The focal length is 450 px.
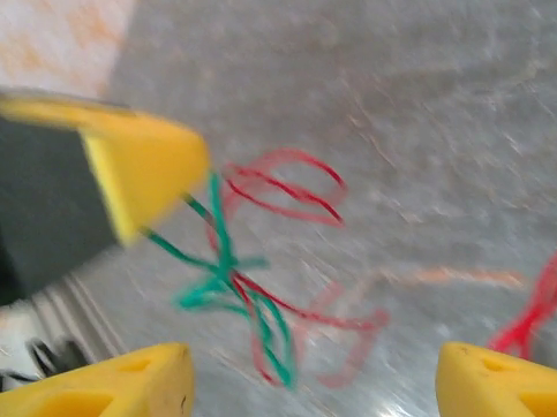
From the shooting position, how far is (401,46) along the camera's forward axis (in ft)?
0.826

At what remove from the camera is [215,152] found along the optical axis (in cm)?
37.4

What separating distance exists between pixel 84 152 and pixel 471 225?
0.161 meters

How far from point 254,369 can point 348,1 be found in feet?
0.809

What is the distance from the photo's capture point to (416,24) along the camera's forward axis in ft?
0.810

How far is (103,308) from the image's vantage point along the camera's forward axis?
1.526 feet

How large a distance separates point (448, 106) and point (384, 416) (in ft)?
0.512

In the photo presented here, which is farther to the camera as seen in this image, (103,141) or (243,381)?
(243,381)

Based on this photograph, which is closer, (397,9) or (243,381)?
(397,9)

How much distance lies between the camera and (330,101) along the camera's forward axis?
0.286m

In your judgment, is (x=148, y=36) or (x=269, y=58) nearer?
(x=269, y=58)

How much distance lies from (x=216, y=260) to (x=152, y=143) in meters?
0.209

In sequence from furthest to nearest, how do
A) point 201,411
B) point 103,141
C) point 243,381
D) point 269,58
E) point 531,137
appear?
1. point 269,58
2. point 201,411
3. point 243,381
4. point 531,137
5. point 103,141

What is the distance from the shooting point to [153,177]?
0.460 ft

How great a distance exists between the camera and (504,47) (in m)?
0.205

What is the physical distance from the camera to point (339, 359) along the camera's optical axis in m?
0.240

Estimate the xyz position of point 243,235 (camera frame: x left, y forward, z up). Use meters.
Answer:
(0.024, 0.323, -0.019)

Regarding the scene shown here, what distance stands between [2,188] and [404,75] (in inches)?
7.88

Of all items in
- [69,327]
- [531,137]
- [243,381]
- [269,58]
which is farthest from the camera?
[69,327]

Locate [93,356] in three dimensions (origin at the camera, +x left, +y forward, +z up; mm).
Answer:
(179, 458, -145)

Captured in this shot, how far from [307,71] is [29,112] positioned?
209 mm

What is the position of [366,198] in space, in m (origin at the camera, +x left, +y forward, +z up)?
(-0.049, 0.249, 0.006)

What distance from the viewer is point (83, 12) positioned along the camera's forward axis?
1.986 feet
